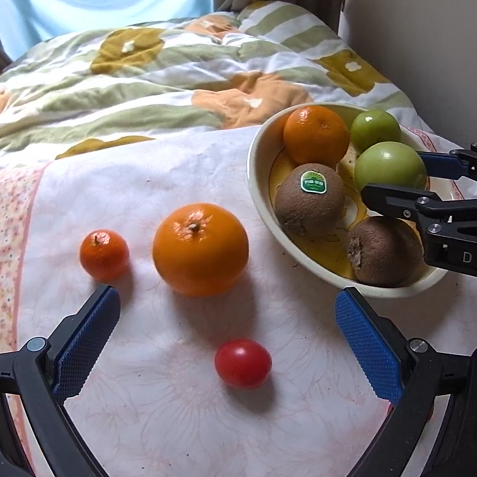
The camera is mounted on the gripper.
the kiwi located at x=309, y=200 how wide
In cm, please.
approximately 4.8 cm
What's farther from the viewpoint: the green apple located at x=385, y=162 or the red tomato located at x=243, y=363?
the green apple
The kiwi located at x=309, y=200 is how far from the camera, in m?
approximately 0.171 m
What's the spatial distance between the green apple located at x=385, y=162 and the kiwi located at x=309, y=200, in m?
approximately 0.059 m
